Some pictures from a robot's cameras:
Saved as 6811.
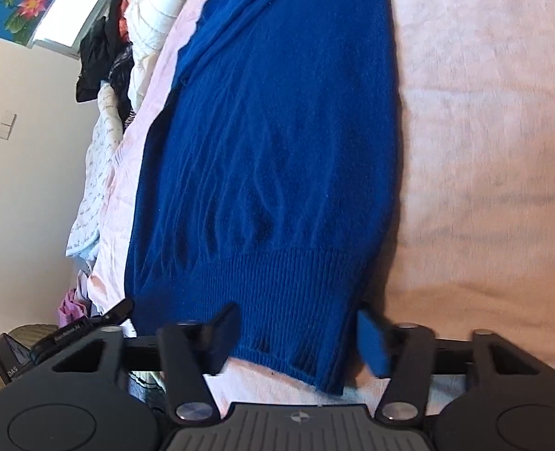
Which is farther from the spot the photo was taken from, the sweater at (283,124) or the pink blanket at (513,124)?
The sweater
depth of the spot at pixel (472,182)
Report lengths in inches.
About 4.9 inches
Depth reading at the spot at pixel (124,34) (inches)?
About 40.2 inches
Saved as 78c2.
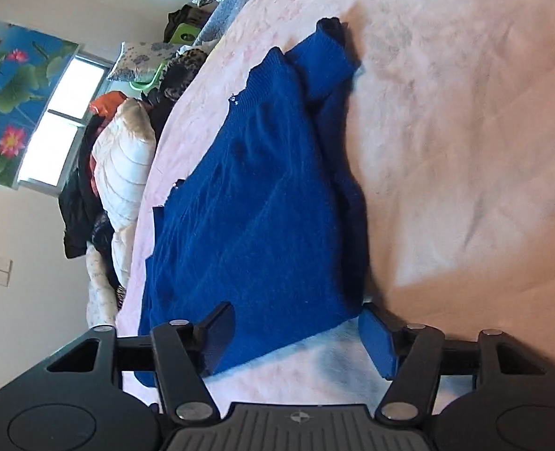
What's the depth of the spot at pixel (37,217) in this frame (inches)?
About 74.0 inches
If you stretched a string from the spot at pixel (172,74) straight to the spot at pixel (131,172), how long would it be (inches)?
About 10.6 inches
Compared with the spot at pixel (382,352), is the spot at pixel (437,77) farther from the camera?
Yes
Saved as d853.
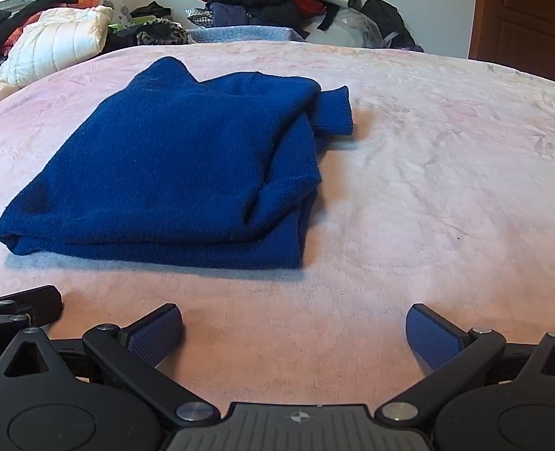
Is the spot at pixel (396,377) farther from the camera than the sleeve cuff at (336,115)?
No
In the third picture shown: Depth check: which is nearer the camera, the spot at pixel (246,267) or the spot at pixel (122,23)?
The spot at pixel (246,267)
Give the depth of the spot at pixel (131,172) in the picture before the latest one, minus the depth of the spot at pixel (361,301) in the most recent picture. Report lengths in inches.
26.8 inches
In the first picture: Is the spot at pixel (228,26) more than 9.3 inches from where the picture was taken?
Yes
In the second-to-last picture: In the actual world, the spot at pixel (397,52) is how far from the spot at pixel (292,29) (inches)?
About 7.5 inches
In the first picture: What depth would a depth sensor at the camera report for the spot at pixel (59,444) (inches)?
About 1.6 inches
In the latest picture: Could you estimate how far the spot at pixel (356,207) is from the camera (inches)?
About 8.2 inches
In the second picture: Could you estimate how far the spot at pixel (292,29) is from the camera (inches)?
About 12.8 inches
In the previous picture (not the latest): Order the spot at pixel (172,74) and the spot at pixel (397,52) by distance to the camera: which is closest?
The spot at pixel (397,52)
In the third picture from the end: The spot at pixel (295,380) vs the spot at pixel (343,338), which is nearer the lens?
The spot at pixel (343,338)
